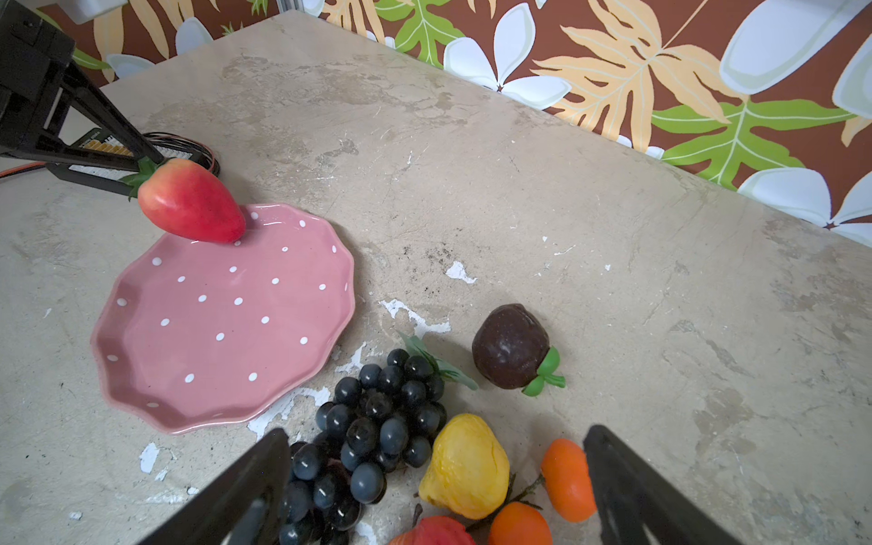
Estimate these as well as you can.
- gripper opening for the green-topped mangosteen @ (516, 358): 5.4 cm
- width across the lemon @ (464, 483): 4.8 cm
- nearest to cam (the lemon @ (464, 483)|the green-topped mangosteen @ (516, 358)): the lemon
